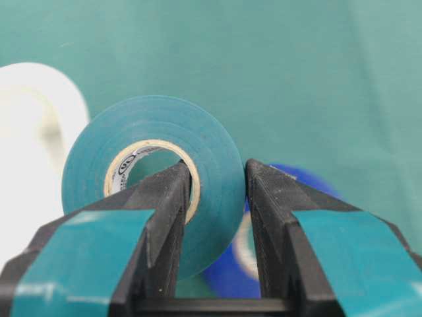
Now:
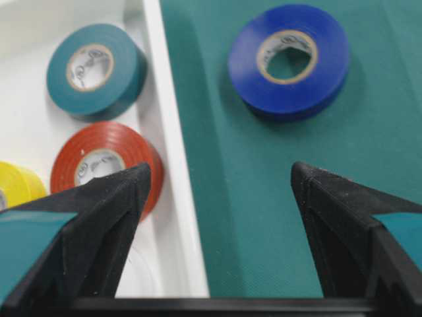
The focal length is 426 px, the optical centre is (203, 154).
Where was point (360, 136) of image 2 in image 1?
out of view
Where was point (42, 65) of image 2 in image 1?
out of view
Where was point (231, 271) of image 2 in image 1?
out of view
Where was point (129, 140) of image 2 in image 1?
out of view
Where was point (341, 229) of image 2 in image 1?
on the gripper
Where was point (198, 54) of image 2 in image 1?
hidden
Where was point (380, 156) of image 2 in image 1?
out of view
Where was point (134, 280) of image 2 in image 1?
out of view
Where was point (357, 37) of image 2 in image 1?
[367, 204]
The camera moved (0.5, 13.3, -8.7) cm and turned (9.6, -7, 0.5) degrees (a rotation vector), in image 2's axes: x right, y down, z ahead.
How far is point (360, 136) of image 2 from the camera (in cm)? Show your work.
Match in image 1: out of view, so can't triangulate
Estimated depth ≈ 25.9 cm
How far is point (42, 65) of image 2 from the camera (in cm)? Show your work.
Match in image 1: out of view, so can't triangulate
Estimated depth ≈ 34.3 cm
